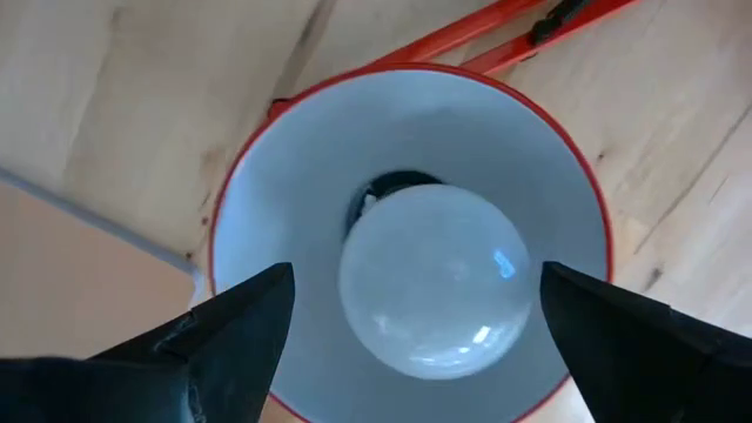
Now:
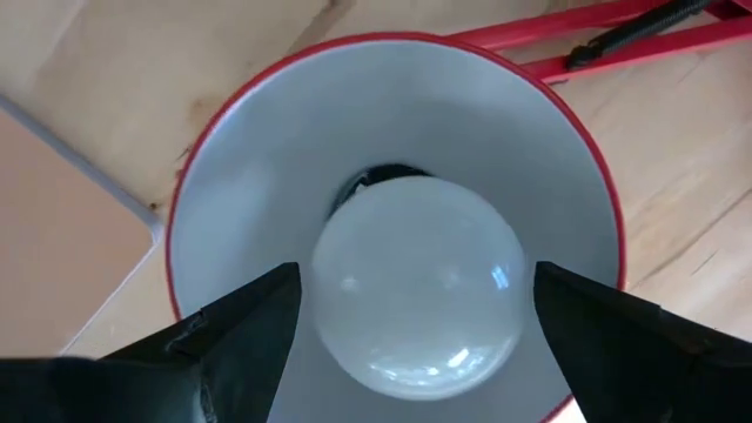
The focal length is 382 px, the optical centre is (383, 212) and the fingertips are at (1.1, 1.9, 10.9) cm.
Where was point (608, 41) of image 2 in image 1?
[564, 10]
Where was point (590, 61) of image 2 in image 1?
[552, 33]
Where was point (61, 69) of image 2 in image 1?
[86, 157]
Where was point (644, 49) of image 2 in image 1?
[603, 7]
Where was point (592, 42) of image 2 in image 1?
[550, 14]
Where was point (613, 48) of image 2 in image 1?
[572, 14]
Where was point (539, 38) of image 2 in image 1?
[502, 22]
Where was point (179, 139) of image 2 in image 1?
[197, 189]
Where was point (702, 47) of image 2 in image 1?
out of view
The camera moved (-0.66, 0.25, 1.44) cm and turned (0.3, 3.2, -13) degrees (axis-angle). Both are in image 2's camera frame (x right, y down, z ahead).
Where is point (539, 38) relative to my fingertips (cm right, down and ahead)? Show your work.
In image 1: (502, 22)
Lens distortion: small
Without the rotation = (502, 22) rotated by (-0.3, -3.2, 13) degrees = (517, 57)
Disparity in x = 517 - 539 = -22 px
Pixels from centre = 517 - 383 = 134 px
Depth = (focal length * move right - pixels from centre * move ahead) / disparity = (382 * (-0.66) - 134 * 1.44) / (-22) = (-252.12 - 192.96) / (-22) = -445.08 / (-22) = 20.2 cm
Right of the camera ~ 8.4 cm
Down from the camera ~ -9.3 cm
From the fingertips = (right, down, depth) - fingertips = (8.4, -9.3, 20.2) - (1.1, 1.9, 10.9) = (7.3, -11.2, 9.3) cm
Between the fingers? no
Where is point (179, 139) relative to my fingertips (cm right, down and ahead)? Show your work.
In image 1: (197, 189)
Lens distortion: small
Without the rotation = (197, 189) rotated by (-0.3, -3.2, 13) degrees = (180, 145)
Disparity in y = 145 - 139 = 6 px, too small to triangulate
Depth by eye ~ 21.6 cm
Right of the camera ~ -11.7 cm
Down from the camera ~ -4.2 cm
From the fingertips = (right, down, depth) - fingertips = (-11.7, -4.2, 21.6) - (1.1, 1.9, 10.9) = (-12.8, -6.1, 10.7) cm
Between the fingers? no
